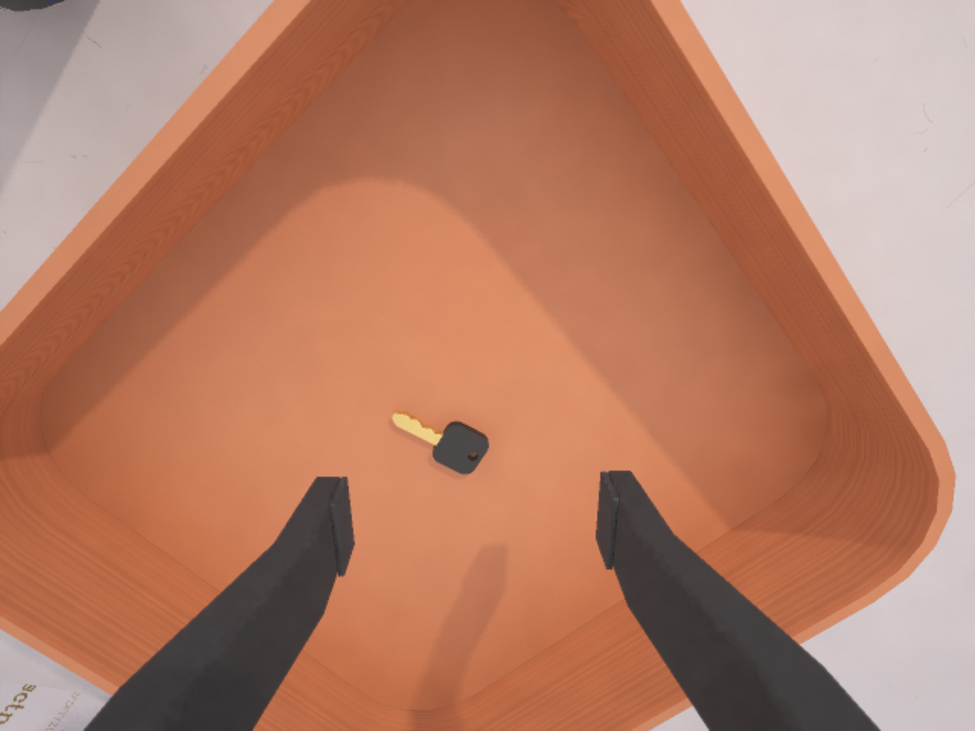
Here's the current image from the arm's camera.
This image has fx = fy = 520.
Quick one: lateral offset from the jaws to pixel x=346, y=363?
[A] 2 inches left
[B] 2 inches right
[A] 2 inches left
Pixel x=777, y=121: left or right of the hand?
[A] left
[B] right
[B] right
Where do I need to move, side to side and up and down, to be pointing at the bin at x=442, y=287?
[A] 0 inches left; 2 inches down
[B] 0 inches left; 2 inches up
[B] 0 inches left; 2 inches up
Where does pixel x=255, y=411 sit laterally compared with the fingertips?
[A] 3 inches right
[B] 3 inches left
[B] 3 inches left
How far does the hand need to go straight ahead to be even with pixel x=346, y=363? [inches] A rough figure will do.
2 inches
